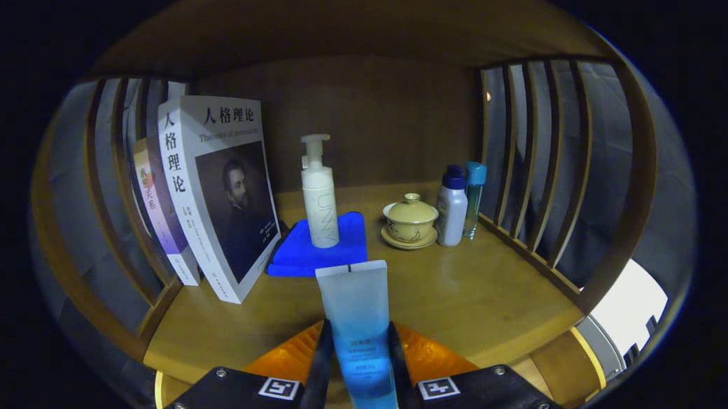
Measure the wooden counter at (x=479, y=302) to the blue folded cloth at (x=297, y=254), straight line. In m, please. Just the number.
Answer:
0.251
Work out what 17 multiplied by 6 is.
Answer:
It is 102.
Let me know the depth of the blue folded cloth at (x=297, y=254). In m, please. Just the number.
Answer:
0.302
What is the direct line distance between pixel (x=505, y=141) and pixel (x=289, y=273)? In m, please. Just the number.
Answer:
0.418
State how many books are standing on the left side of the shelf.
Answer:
Two books
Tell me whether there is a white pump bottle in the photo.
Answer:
Yes, there is.
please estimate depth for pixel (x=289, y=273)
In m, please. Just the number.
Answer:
0.284
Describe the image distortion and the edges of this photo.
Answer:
The photo has a strong fisheye curve, with dark, black corners around the view.
